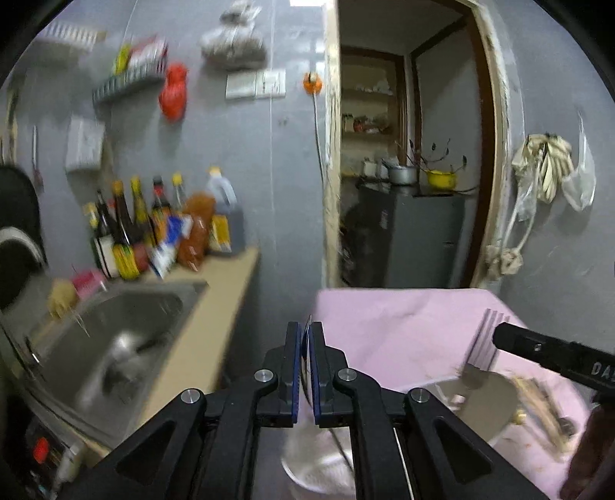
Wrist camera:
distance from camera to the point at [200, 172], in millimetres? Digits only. 617
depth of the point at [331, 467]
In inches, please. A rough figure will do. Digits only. 7
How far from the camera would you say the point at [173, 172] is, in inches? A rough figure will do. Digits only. 24
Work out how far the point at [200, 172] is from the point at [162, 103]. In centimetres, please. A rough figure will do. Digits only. 25
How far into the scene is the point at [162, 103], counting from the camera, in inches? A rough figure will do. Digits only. 18
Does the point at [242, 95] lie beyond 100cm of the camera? No.
